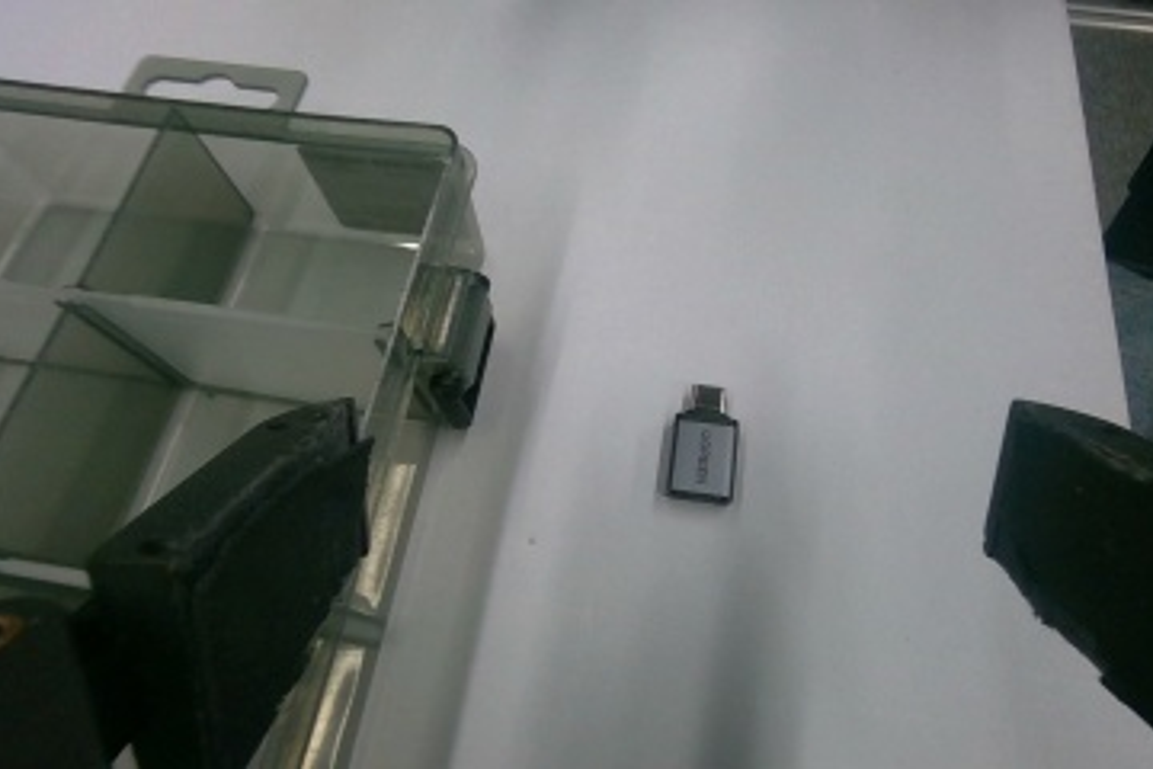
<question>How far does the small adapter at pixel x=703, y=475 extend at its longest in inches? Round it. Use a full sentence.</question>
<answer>The object referred to as the small adapter at pixel x=703, y=475 is roughly 1 inch long.</answer>
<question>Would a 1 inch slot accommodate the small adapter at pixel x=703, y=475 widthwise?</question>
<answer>yes</answer>
